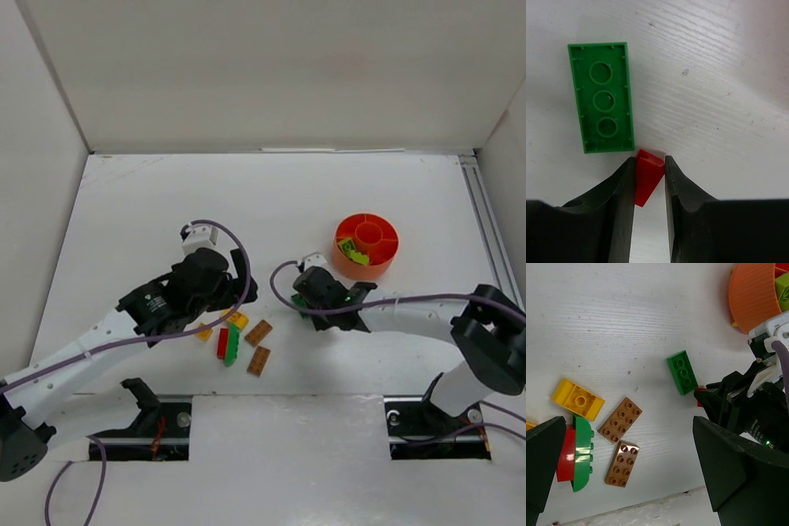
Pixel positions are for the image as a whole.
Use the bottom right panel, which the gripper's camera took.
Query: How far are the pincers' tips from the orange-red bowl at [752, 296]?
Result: Around 28 centimetres, I'd say.
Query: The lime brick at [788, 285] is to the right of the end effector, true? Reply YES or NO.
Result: YES.
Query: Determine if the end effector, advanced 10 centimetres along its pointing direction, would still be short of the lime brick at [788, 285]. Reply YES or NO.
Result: YES.
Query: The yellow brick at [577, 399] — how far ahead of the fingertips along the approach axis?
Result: 8 centimetres more.
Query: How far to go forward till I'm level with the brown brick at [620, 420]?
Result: 8 centimetres along the approach axis.
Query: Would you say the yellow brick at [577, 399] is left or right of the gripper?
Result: Left.
